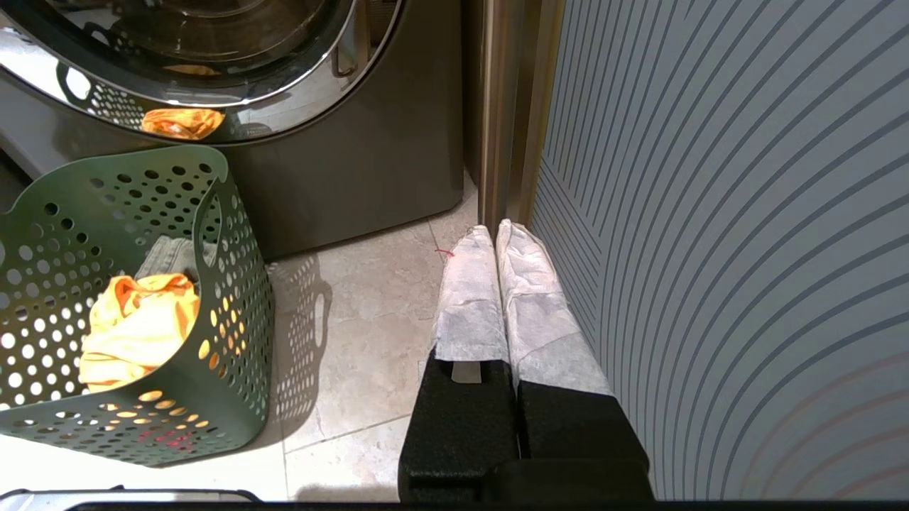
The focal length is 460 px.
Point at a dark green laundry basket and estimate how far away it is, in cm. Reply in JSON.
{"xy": [86, 221], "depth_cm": 68.8}
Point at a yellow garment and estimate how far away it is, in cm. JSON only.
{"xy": [143, 314], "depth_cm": 62.1}
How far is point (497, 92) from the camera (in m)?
0.299
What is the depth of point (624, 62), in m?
0.280
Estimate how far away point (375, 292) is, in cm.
86.2
